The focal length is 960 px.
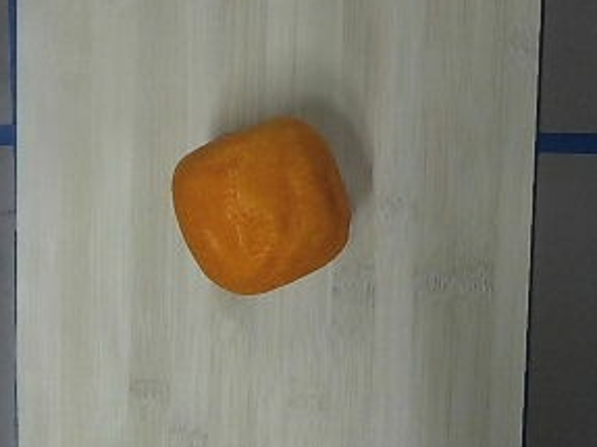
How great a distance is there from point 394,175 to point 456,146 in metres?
0.033

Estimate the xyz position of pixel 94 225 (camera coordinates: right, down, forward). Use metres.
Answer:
(-0.096, 0.001, 0.475)

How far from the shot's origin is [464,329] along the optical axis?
1.526 ft

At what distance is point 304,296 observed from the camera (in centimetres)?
47.0

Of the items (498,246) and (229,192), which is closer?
(229,192)

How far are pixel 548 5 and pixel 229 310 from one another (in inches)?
8.35

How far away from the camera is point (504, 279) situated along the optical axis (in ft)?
1.510

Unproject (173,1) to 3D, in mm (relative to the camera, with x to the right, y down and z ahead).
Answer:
(-58, -104, 456)

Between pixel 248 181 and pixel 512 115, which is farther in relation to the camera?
pixel 512 115

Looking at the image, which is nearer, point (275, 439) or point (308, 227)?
point (308, 227)

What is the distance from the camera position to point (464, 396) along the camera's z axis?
1.542 ft

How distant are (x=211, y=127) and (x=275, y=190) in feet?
0.270

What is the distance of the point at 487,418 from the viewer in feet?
1.545

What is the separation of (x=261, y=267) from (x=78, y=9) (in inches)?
6.29

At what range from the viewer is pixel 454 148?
1.486 feet

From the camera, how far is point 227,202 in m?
0.395

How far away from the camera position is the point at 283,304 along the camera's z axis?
18.55 inches

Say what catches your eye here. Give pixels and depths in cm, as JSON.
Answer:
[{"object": "orange", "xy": [261, 206], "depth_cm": 39.3}]
